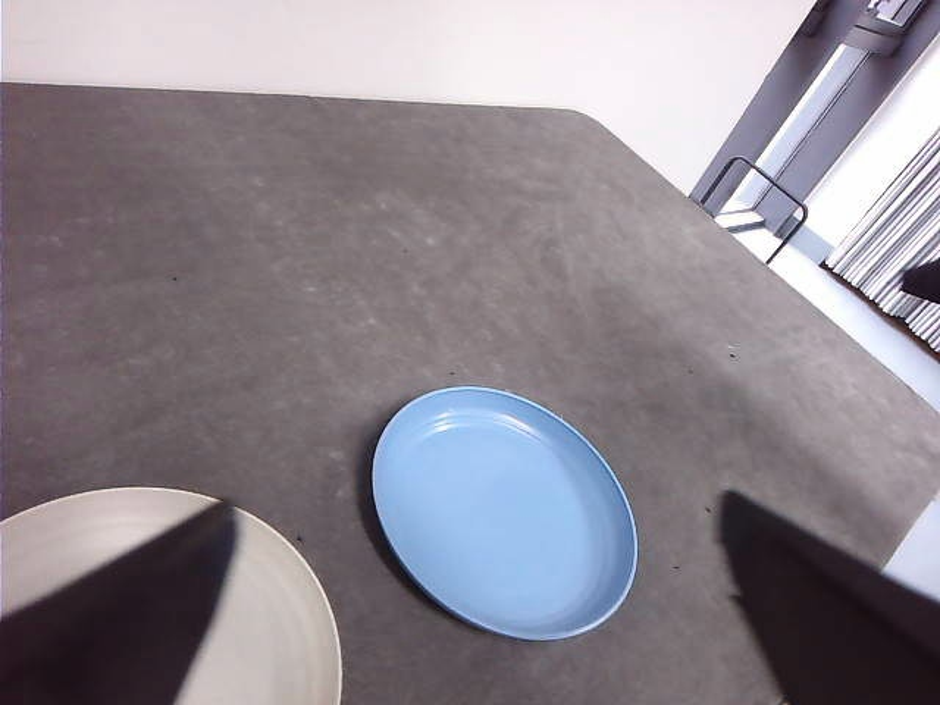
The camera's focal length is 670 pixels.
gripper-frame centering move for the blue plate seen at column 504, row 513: 2 cm right / 21 cm down
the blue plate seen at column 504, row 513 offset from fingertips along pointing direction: 31 cm
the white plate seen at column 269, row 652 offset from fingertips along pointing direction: 18 cm
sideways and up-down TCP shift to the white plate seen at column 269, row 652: 11 cm left / 21 cm down
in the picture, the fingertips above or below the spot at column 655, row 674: above
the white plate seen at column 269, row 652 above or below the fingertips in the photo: below
